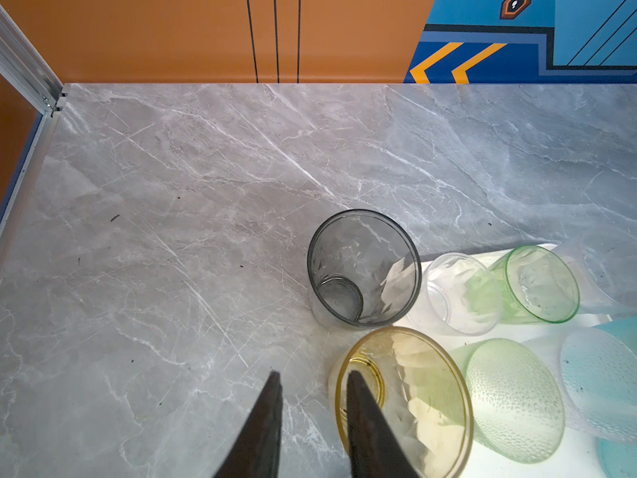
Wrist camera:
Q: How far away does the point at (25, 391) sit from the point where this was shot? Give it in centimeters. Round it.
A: 26 cm
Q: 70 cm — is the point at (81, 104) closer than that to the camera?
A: yes
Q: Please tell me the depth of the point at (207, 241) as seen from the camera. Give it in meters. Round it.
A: 0.34 m
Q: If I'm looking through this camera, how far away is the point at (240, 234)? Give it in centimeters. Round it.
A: 34 cm
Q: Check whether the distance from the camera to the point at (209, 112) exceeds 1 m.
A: no
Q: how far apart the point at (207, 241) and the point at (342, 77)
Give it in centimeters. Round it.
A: 37 cm
